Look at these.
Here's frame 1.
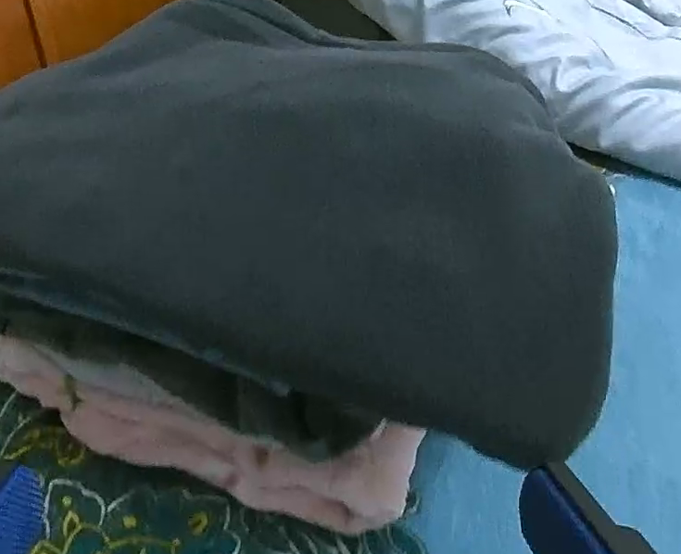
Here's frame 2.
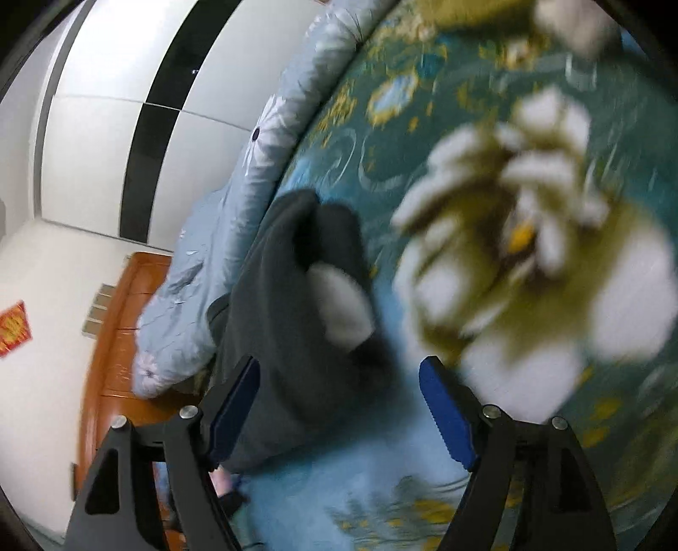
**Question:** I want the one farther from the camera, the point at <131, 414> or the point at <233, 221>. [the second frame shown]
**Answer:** It's the point at <131, 414>.

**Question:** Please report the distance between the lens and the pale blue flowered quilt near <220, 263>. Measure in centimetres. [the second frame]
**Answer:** Close to 59.3 cm.

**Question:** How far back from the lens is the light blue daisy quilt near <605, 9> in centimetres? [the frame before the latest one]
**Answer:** Looks like 64.3 cm.

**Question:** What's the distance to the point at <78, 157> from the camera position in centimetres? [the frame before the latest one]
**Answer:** About 21.1 cm from the camera.

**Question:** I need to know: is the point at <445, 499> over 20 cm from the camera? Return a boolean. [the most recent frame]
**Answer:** False

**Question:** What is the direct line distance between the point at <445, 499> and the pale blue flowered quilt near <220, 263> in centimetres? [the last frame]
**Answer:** About 63.1 cm, straight-line.

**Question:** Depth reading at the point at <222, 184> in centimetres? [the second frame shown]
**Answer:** It's about 150.6 cm away.

